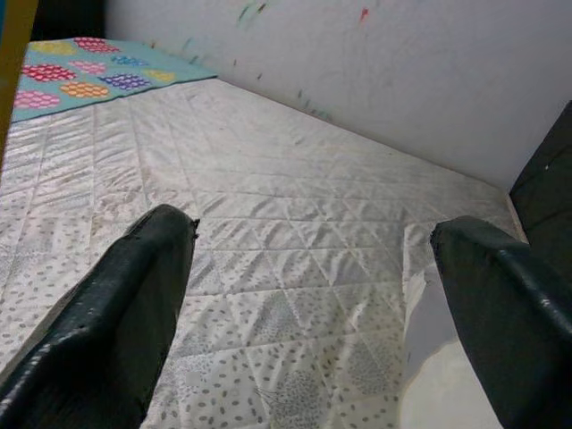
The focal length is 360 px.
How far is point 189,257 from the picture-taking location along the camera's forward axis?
0.326 feet

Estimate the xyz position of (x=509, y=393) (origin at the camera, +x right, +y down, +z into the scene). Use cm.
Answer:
(4.3, 3.6, 7.0)

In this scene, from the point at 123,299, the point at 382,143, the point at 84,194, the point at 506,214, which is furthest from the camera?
the point at 382,143

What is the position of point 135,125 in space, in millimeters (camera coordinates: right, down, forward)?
(-415, -231, 989)

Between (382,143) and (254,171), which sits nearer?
(254,171)

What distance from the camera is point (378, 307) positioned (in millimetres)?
643

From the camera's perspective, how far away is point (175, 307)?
8.8cm

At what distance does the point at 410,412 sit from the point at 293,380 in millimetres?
155

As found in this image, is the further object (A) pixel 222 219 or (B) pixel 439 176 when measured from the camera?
(B) pixel 439 176

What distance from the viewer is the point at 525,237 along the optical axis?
3.234 feet

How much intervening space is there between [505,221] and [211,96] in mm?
1070

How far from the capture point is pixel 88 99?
1058mm

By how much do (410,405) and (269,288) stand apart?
0.281 meters

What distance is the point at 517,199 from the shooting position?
1.147m

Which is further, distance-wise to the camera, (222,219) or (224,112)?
(224,112)

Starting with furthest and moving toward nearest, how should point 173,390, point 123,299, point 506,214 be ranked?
point 506,214 > point 173,390 > point 123,299

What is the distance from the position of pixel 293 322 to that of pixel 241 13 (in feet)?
4.270

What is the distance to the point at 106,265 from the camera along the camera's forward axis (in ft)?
0.217

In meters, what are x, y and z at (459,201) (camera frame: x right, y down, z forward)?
(0.529, -0.025, 1.103)

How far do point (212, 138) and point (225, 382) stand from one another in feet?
2.430

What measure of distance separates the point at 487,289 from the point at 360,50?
1387 mm

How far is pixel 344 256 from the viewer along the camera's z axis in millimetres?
738

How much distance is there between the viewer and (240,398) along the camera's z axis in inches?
17.46
